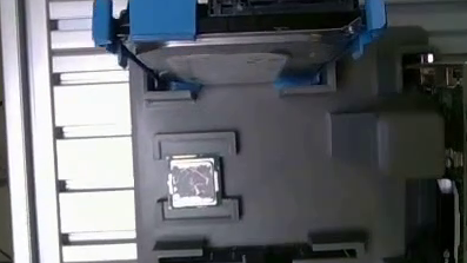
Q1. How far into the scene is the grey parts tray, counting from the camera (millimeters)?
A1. 335

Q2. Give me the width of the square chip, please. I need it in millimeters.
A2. 36

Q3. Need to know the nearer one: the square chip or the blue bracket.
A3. blue bracket

